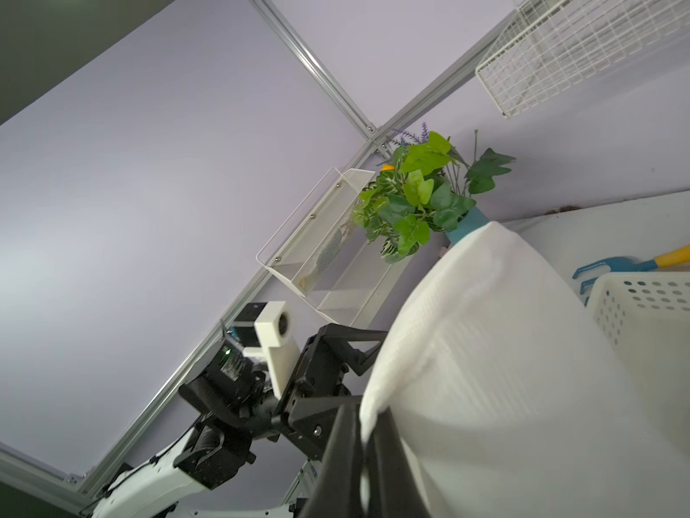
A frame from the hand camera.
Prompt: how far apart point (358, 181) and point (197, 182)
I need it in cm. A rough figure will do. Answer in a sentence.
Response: The direct distance between point (358, 181) and point (197, 182) works out to 39 cm.

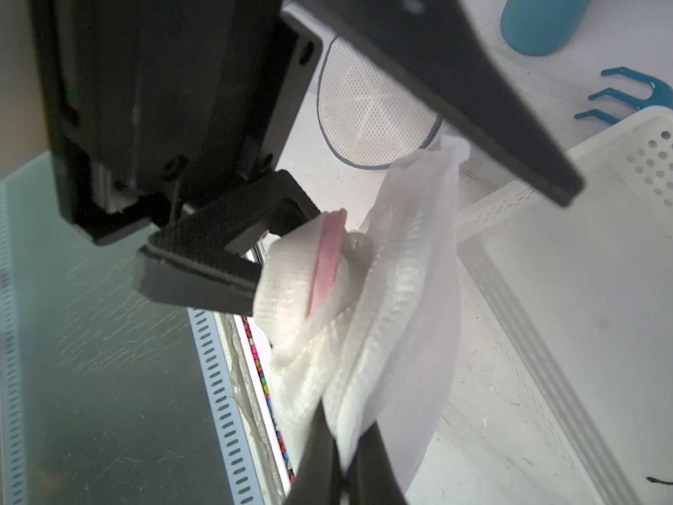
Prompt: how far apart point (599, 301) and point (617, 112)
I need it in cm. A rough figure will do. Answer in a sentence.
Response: The direct distance between point (599, 301) and point (617, 112) works out to 23 cm.

